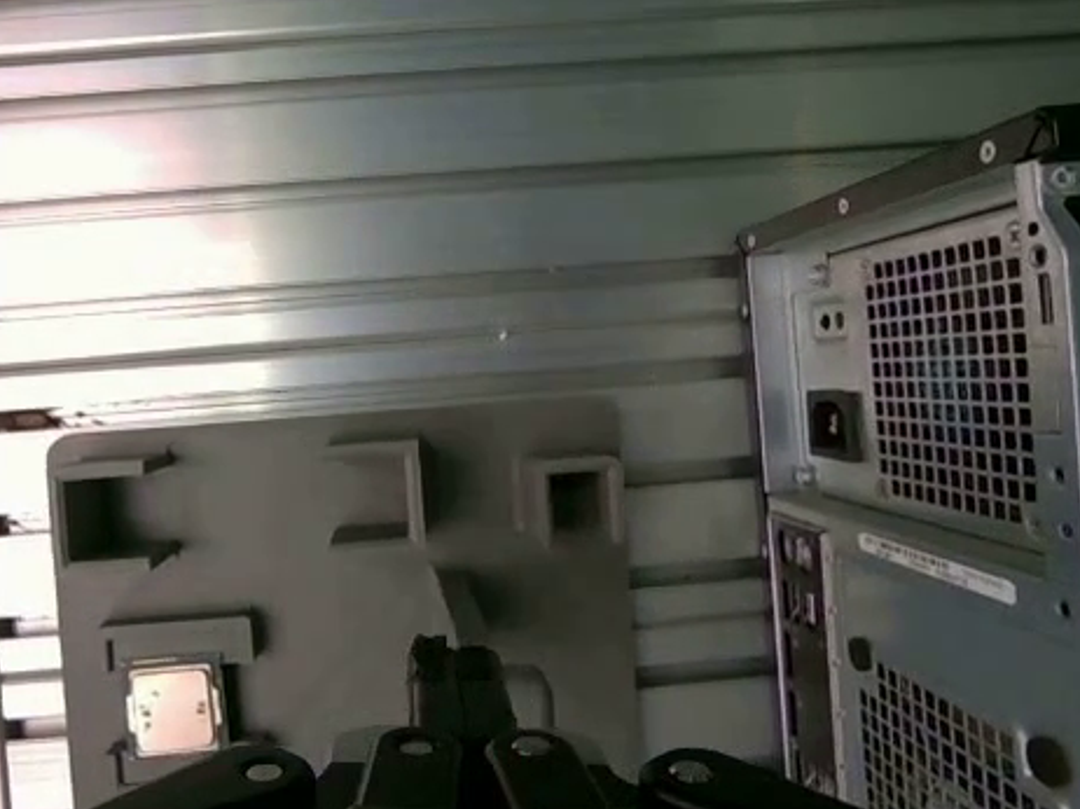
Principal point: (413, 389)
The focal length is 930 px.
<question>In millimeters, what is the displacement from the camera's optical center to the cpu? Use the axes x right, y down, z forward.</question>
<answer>-87, 117, 340</answer>
